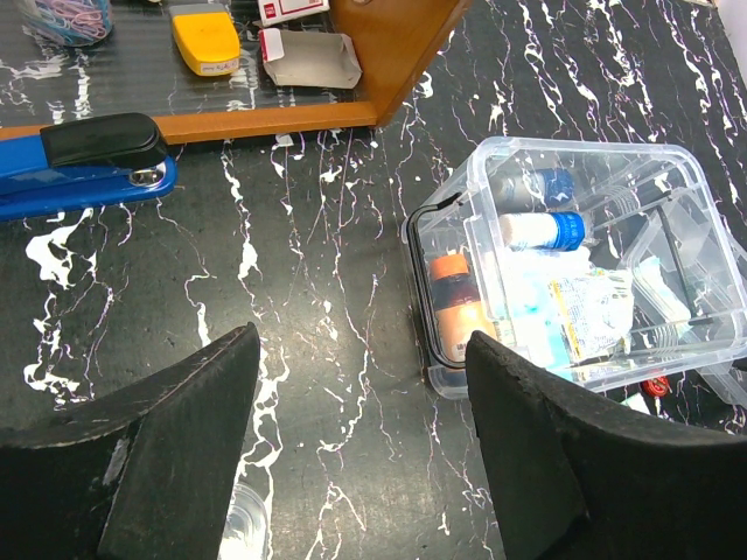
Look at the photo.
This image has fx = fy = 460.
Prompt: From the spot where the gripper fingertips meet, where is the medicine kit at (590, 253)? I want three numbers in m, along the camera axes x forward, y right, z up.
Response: (0.294, 0.221, 0.048)

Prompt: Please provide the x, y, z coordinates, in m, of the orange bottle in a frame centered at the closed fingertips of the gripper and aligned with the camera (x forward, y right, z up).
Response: (0.189, 0.070, 0.004)

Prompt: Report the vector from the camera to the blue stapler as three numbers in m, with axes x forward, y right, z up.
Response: (0.272, -0.158, 0.074)

